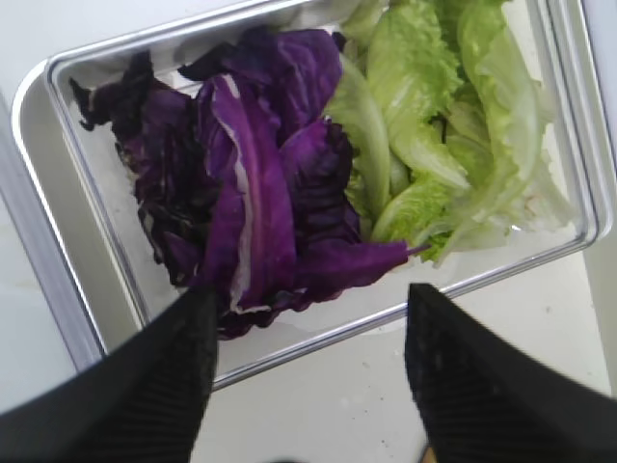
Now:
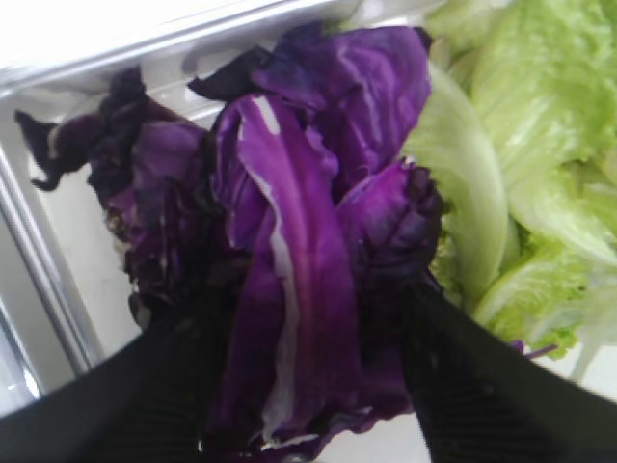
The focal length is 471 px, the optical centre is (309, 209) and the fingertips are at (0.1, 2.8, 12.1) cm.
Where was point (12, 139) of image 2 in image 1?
[67, 95]
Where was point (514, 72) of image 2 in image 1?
[389, 58]
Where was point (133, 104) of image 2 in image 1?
[144, 75]
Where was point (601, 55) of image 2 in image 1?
[435, 44]
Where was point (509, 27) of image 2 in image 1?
[383, 29]
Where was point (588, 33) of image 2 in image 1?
[427, 31]
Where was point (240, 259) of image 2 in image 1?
[214, 189]
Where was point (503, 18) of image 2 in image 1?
[379, 24]
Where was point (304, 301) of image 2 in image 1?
[256, 207]
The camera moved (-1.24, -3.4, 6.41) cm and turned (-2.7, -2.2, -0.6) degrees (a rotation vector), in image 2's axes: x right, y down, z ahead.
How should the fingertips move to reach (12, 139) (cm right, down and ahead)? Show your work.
Match in image 1: (67, 95)
Lens distortion: small
With the camera's turn undone = (67, 95) rotated by (2.7, 2.2, 0.6) degrees = (88, 71)
Shift in x = 88 − 12 = 76 px
Pixels from centre = 88 − 309 = -221 px
Depth = (focal length × move right − pixels from centre × move ahead) / shift = (471 × (-1.24) − (-221) × 6.41) / 76 = (-584.04 − (-1416.61)) / 76 = 832.57 / 76 = 11.0 cm
Right of the camera = (x − centre x) × depth / focal length = (12 − 309) × 11.0 / 471 = -6.9 cm
Down from the camera = (y − centre y) × depth / focal length = (139 − 209) × 11.0 / 471 = -1.6 cm
Offset = (right, down, depth) − fingertips = (-6.9, -1.6, 11.0) − (0.1, 2.8, 12.1) = (-7.0, -4.4, -1.1) cm
If I closed now, would that point be between the fingertips? no
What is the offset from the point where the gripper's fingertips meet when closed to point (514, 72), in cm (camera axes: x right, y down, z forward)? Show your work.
Match in image 1: (389, 58)
Lens distortion: small
With the camera's turn undone = (389, 58) rotated by (2.7, 2.2, 0.6) degrees = (411, 33)
Shift in x = 411 − 514 = -103 px
Pixels from centre = 411 − 309 = 102 px
Depth = (focal length × move right − pixels from centre × move ahead) / shift = (471 × (-1.24) − 102 × 6.41) / (-103) = (-584.04 − 653.82) / (-103) = -1237.86 / (-103) = 12.0 cm
Right of the camera = (x − centre x) × depth / focal length = (514 − 309) × 12.0 / 471 = 5.2 cm
Down from the camera = (y − centre y) × depth / focal length = (72 − 209) × 12.0 / 471 = -3.5 cm
Offset = (right, down, depth) − fingertips = (5.2, -3.5, 12.0) − (0.1, 2.8, 12.1) = (5.1, -6.3, -0.1) cm
If I closed now, would that point be between the fingertips? no
